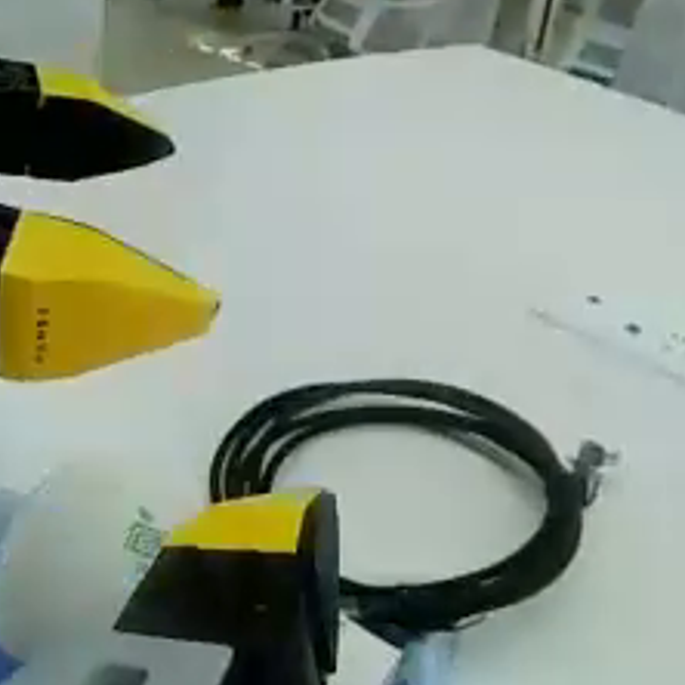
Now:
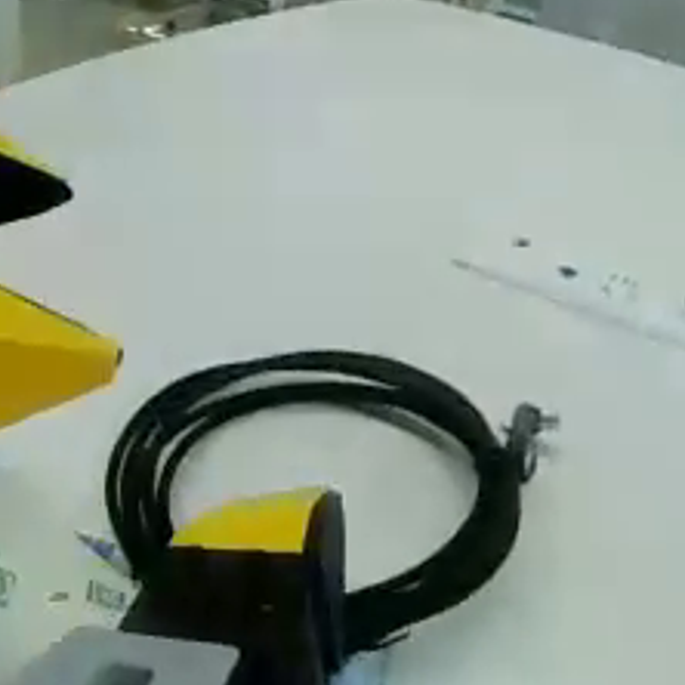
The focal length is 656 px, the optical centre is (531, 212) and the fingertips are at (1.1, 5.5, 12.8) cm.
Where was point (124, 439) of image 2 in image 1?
[230, 439]
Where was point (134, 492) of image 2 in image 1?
[237, 487]
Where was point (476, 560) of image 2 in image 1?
[541, 567]
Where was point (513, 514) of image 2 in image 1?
[575, 533]
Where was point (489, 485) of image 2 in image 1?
[556, 507]
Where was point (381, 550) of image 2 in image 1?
[452, 554]
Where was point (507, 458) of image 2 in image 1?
[572, 485]
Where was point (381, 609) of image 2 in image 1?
[460, 598]
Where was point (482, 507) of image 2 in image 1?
[550, 524]
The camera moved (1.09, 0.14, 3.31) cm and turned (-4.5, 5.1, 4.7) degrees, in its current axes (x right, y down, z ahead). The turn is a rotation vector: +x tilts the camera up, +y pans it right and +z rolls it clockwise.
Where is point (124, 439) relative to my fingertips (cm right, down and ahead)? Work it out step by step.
Same point in image 1: (230, 439)
Lens distortion: too large to triangulate
Estimated depth ≈ 18.2 cm
Right of the camera ≈ -13.8 cm
Down from the camera ≈ 7.8 cm
Offset = (right, down, depth) - fingertips = (-13.8, 7.8, 18.2) - (1.1, 5.5, 12.8) = (-14.9, 2.3, 5.4) cm
Between the fingers? no
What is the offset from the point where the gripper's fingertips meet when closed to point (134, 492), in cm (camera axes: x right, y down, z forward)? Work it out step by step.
Same point in image 1: (237, 487)
Lens distortion: too large to triangulate
Estimated depth ≈ 16.5 cm
Right of the camera ≈ -12.5 cm
Down from the camera ≈ 8.8 cm
Offset = (right, down, depth) - fingertips = (-12.5, 8.8, 16.5) - (1.1, 5.5, 12.8) = (-13.6, 3.3, 3.7) cm
Between the fingers? no
